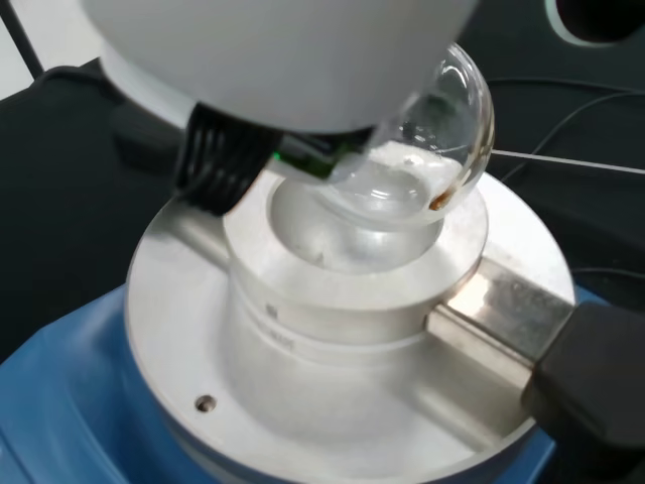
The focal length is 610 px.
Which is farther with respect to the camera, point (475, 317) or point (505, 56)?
point (505, 56)

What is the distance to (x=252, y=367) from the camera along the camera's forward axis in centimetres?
17.5

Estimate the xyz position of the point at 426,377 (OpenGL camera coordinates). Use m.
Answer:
(0.029, -0.038, -0.174)

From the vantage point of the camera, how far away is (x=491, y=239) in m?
0.208

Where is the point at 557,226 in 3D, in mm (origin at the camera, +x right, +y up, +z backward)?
(130, 9, -345)

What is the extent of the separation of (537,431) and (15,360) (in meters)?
0.173

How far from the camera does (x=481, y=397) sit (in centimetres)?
17.0

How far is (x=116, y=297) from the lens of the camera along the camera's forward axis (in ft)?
0.764

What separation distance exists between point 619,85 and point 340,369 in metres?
0.372

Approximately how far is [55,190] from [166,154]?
18.5 centimetres

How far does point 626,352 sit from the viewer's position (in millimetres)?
149

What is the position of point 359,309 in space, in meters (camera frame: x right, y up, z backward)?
(0.009, -0.017, -0.158)

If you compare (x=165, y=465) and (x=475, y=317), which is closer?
(x=475, y=317)

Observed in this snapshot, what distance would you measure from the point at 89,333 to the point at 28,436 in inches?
1.53

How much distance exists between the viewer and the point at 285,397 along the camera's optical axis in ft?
0.555

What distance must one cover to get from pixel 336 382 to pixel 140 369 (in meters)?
0.055

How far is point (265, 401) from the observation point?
16.8cm

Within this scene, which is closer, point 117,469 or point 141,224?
point 117,469

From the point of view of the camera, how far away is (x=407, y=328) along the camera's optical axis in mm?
167

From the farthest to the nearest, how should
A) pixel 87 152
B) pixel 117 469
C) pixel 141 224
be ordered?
pixel 87 152
pixel 141 224
pixel 117 469

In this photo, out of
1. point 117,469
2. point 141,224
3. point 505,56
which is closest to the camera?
point 117,469

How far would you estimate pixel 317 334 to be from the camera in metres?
0.168

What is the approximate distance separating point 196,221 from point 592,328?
0.129m
